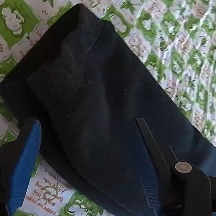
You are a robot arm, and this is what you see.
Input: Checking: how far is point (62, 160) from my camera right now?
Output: 18.2 cm
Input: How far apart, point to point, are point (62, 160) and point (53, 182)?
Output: 2.5 cm
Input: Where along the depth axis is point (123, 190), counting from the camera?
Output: 20.3 cm
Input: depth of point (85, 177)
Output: 18.4 cm
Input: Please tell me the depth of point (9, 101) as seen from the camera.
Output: 16.7 cm
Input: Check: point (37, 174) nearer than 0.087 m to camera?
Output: no
